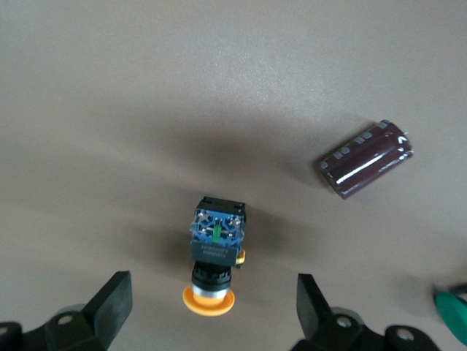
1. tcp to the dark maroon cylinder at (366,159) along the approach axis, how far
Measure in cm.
1.9 cm
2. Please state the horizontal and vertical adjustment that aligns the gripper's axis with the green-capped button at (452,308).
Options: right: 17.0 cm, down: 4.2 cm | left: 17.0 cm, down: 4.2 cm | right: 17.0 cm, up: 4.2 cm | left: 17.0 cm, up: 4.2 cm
right: 17.0 cm, down: 4.2 cm
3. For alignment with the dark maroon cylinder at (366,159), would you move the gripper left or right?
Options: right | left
right
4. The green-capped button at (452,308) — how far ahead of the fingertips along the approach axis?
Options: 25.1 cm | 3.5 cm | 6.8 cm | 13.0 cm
3.5 cm
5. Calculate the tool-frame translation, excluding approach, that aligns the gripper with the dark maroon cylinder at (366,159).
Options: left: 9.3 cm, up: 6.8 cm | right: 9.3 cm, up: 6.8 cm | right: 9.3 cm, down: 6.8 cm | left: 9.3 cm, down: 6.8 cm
right: 9.3 cm, up: 6.8 cm
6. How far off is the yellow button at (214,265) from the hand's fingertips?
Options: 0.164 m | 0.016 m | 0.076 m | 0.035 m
0.035 m
